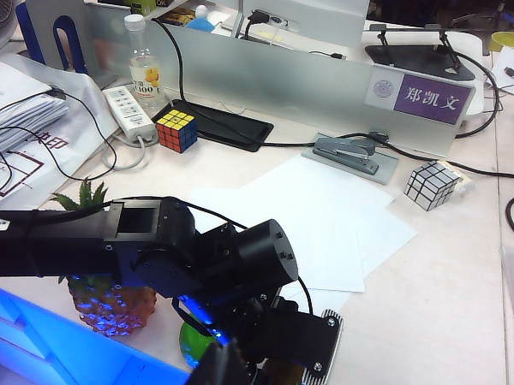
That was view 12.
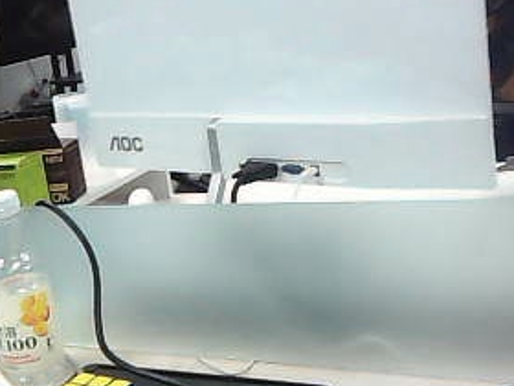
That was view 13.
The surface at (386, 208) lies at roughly 75.5 cm from the camera.
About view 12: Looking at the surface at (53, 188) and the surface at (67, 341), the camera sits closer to the surface at (53, 188).
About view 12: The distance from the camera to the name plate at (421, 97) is 75.4 cm.
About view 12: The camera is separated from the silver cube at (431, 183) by 68.3 cm.
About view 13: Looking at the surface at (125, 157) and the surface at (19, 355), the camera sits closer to the surface at (19, 355).
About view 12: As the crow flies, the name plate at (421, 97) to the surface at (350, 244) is 33.1 cm.
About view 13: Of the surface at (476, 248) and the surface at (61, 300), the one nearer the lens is the surface at (476, 248).
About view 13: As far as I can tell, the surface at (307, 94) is 91.8 cm from the camera.
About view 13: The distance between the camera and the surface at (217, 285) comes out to 84.4 cm.
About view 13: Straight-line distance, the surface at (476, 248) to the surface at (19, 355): 43.7 cm.
